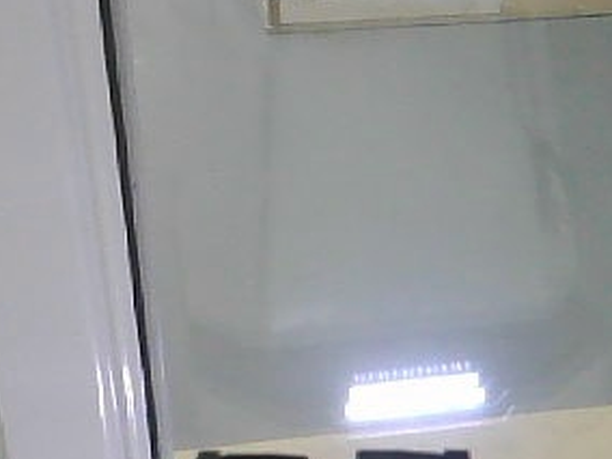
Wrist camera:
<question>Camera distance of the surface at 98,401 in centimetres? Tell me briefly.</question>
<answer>Maybe 60.9 cm.</answer>
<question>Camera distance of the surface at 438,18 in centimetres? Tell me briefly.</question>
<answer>Maybe 51.4 cm.</answer>
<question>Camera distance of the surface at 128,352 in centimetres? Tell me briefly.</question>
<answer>Maybe 59.8 cm.</answer>
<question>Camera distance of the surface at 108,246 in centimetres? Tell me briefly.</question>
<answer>Maybe 55.7 cm.</answer>
